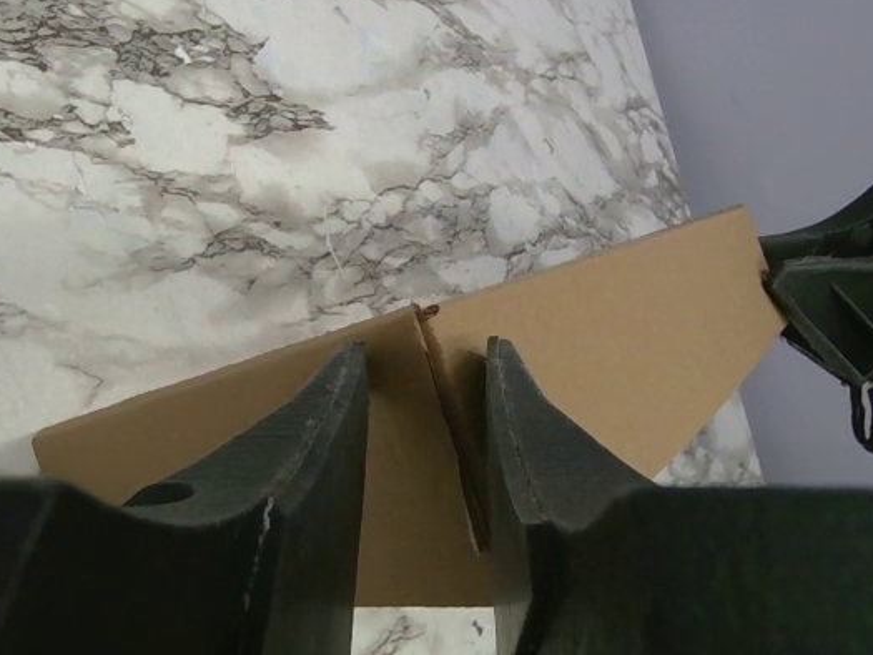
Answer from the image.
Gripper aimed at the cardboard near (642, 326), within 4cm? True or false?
false

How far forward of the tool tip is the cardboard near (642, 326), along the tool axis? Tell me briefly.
Roughly 4.4cm.

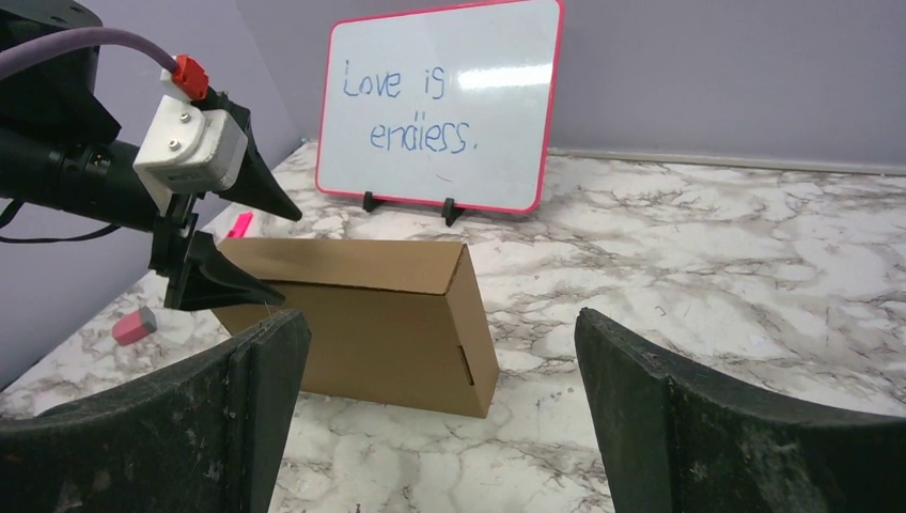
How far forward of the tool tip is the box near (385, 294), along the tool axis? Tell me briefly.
Roughly 12.9cm.

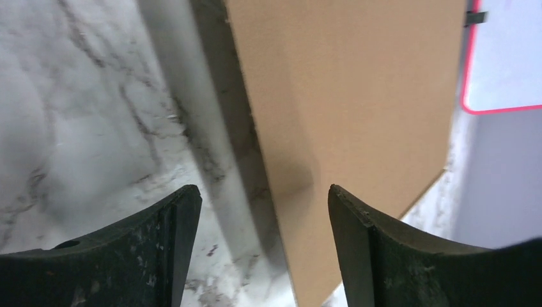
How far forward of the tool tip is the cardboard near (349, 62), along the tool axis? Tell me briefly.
Roughly 5.5cm.

